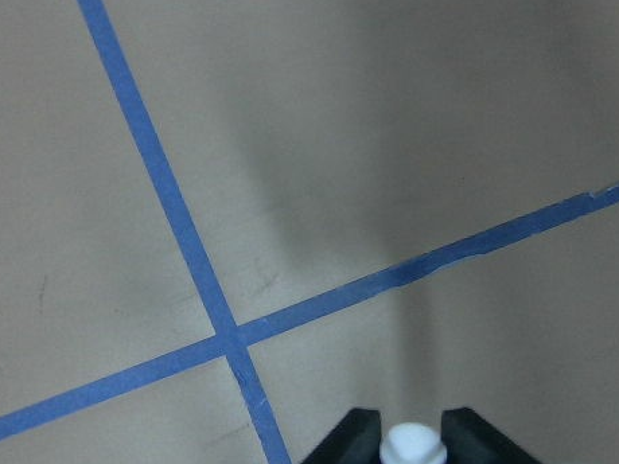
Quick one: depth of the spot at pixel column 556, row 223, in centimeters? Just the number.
27.6
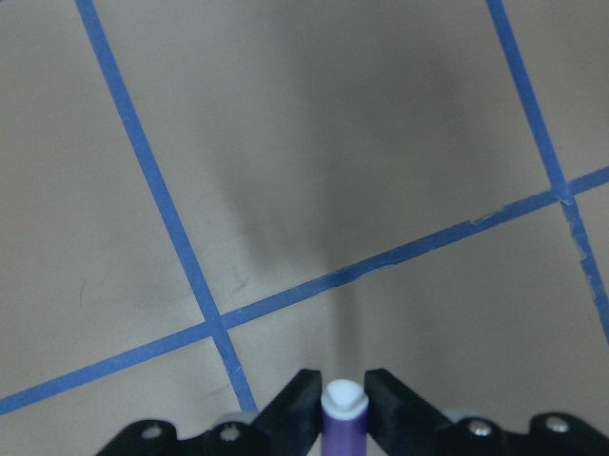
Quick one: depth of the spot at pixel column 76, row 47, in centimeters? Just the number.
27.0
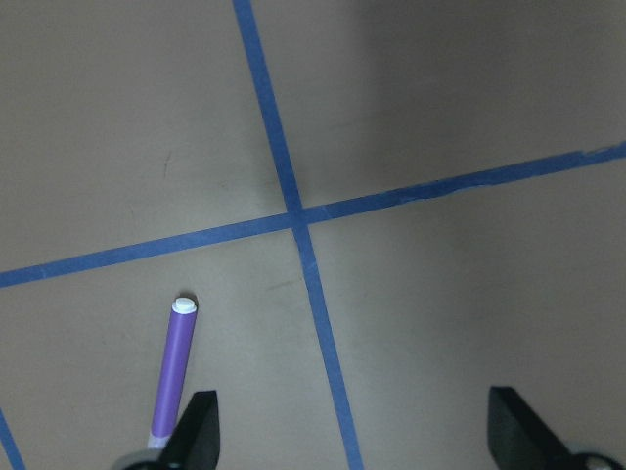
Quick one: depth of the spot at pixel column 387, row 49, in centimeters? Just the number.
25.9
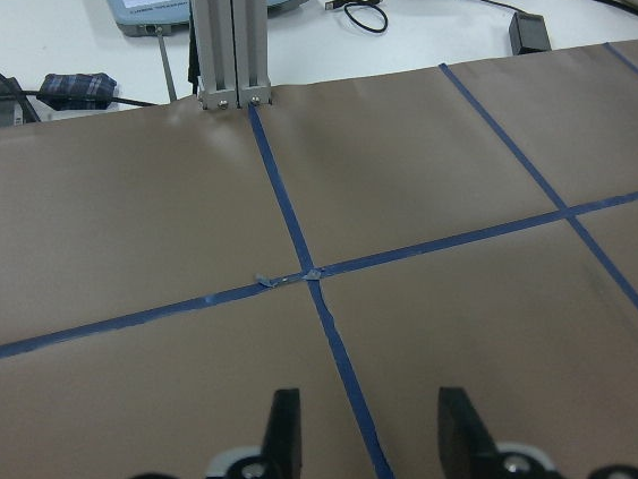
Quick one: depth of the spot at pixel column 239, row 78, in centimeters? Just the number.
50.5
